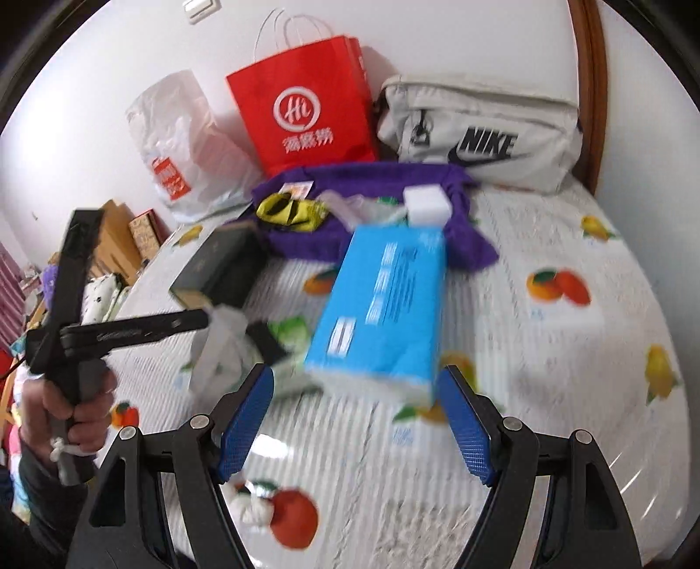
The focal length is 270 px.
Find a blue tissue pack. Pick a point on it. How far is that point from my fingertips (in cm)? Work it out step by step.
Where the fingertips would meet: at (358, 371), depth ≈ 12.9 cm
Blue tissue pack: at (385, 307), depth ≈ 18.9 cm
Ahead = object depth − fingertip depth = 18.9 − 12.9 = 6.0 cm
Right of the fingertips ≈ 2.0 cm
Down from the fingertips ≈ -3.0 cm
Straight-line distance = √(ahead² + right² + down²) = √(6.0² + 2.0² + (-3.0)²) = 7.0 cm
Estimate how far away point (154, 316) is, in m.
0.15
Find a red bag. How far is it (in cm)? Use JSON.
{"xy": [302, 105], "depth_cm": 37.0}
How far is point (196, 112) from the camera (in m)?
0.34
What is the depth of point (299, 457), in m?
0.18
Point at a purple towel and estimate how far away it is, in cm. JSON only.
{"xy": [381, 180], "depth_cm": 42.4}
